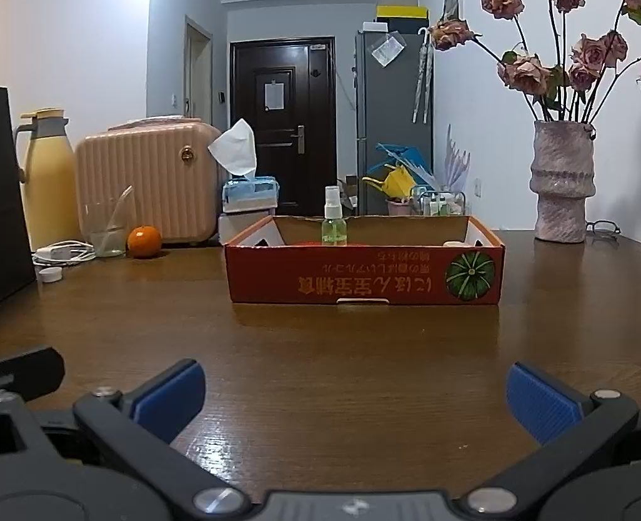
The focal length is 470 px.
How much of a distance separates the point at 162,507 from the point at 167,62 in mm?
3657

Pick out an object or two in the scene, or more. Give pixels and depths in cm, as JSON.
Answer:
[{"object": "upright spray bottle", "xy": [335, 220], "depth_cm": 58.6}, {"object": "orange box", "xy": [363, 270], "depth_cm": 52.0}]

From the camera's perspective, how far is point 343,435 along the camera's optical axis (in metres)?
0.29

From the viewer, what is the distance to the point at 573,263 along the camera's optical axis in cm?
66.7

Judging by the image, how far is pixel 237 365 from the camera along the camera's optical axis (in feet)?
1.31

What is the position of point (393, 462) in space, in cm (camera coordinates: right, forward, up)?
(4.3, 26.1, -12.3)

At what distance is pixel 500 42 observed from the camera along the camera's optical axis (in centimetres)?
164.2

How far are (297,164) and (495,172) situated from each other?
3.39m

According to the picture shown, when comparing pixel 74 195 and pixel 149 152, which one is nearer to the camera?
pixel 149 152

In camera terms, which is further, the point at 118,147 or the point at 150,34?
the point at 150,34

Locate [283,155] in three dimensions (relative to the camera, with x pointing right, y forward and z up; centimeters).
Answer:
(-41.1, 502.9, 114.7)

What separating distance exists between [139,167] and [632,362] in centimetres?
83.9

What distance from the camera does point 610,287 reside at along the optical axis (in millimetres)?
549

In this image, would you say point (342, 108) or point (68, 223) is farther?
point (342, 108)

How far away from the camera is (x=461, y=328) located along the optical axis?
0.46 metres

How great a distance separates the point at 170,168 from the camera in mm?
832

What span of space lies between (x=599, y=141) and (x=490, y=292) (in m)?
0.75

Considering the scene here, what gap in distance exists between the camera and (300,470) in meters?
0.26
